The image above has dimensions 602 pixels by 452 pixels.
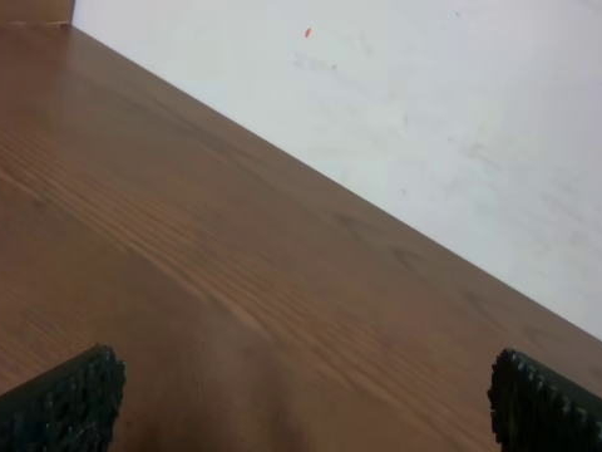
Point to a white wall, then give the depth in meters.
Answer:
(472, 138), 0.547 meters

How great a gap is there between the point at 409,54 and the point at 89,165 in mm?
404

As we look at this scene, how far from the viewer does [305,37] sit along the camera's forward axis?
553 mm

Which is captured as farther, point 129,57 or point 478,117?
point 129,57

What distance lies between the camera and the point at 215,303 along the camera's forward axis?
326 millimetres

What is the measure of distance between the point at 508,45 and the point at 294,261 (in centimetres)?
37.9

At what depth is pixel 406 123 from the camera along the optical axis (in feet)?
1.84

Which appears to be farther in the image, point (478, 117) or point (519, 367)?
point (478, 117)

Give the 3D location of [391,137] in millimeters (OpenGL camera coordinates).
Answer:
(129, 125, -576)

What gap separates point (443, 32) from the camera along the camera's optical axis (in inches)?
19.97

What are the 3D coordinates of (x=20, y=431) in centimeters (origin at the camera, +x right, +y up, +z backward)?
(-4.5, -3.3, -6.5)

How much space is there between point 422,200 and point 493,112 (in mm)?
152

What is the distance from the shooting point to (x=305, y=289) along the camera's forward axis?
390mm

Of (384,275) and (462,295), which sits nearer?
(384,275)

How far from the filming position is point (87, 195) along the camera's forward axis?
1.173 feet

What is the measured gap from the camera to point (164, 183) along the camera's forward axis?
423 mm

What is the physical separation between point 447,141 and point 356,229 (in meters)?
0.18

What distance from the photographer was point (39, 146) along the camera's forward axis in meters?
0.38
